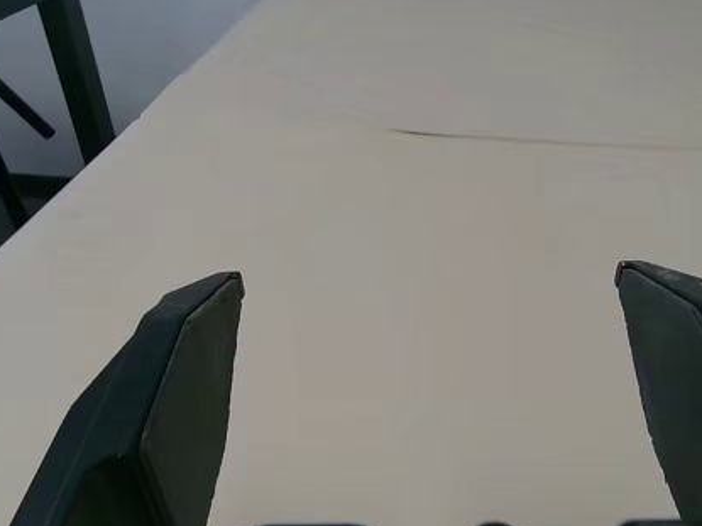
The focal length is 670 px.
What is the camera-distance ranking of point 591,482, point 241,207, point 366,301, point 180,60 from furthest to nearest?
point 180,60
point 241,207
point 366,301
point 591,482

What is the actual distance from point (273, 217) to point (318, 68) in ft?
0.781

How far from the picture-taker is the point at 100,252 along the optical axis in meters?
0.373

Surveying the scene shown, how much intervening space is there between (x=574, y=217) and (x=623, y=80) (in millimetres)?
219

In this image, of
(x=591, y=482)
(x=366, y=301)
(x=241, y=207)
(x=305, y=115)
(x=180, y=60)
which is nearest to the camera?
(x=591, y=482)

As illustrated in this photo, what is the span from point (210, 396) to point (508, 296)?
0.787 ft

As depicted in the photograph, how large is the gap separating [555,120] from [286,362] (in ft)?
0.959

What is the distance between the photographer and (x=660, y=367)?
0.103 m

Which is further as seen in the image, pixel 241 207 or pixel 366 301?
pixel 241 207

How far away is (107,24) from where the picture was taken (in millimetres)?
1563

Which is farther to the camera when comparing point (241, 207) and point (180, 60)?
point (180, 60)

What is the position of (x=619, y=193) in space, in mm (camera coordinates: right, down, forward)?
(162, -42, 395)

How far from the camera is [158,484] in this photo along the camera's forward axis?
0.083 metres

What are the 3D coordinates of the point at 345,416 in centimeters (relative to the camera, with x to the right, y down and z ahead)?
(-0.2, 6.2, 27.0)

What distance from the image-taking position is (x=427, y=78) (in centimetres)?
55.5

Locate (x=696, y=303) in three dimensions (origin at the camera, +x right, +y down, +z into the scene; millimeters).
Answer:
(51, 6, 95)

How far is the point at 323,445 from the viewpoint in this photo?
0.849 feet

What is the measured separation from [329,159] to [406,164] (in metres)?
0.052

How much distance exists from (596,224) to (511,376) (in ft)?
0.434

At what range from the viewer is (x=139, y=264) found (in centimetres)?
36.2

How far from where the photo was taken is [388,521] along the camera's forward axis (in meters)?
0.231

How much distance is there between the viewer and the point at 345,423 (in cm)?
26.7

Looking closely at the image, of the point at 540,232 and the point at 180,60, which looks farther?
the point at 180,60
